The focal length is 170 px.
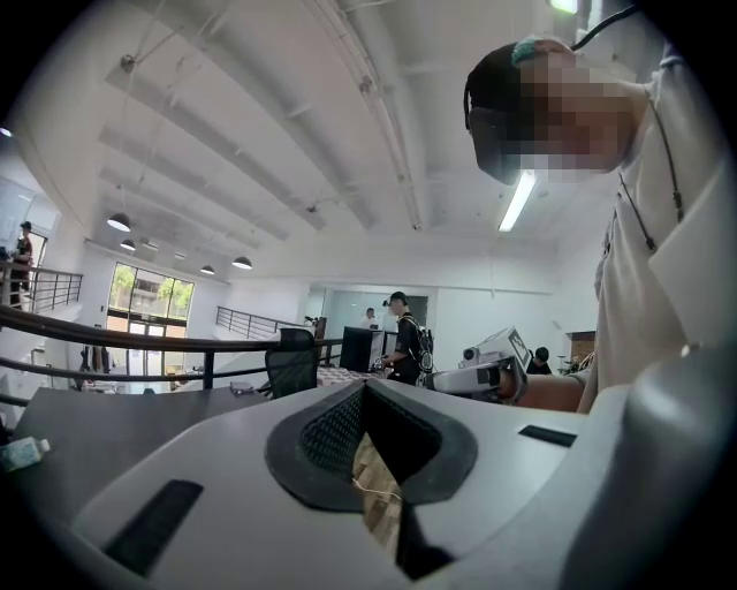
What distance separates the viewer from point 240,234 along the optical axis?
4.545m

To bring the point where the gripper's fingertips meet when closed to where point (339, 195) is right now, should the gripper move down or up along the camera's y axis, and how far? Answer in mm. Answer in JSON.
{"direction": "up", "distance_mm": 1873}

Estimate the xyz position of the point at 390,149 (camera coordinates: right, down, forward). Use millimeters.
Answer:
(319, -1844, 1814)

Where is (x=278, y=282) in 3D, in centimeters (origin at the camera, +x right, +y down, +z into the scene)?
(-264.6, -35.2, 492.2)

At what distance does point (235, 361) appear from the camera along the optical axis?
2.100 m

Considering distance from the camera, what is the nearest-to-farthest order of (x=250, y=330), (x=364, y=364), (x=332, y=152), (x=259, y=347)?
(x=259, y=347) → (x=364, y=364) → (x=332, y=152) → (x=250, y=330)

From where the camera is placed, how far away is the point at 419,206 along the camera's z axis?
2792mm

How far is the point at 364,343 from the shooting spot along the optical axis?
1.770m

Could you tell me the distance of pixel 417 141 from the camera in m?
1.642

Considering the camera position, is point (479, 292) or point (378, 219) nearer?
point (479, 292)

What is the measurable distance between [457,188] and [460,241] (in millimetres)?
1190

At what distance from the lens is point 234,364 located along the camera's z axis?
206.6 centimetres

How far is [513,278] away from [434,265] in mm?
1556

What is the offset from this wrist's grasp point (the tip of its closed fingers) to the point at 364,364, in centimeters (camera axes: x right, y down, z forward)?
(-2.1, 67.2, 160.8)

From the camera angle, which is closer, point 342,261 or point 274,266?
point 342,261

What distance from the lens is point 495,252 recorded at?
9.564 ft

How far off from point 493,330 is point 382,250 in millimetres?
2766

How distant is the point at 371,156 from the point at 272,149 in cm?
161.5

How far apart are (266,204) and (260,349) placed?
12.457 feet

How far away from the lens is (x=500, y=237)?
292.2 cm

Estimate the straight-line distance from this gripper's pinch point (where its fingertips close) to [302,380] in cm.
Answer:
137.3

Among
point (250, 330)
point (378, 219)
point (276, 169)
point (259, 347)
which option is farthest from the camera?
point (250, 330)

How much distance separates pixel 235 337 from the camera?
16.794 feet

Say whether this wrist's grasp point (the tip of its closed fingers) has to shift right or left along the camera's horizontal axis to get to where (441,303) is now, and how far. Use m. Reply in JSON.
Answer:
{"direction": "right", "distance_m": 1.448}

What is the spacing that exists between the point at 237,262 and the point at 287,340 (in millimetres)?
3748

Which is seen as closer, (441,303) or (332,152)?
(332,152)

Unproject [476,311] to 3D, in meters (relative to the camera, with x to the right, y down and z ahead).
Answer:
(2.040, 0.318, 2.891)
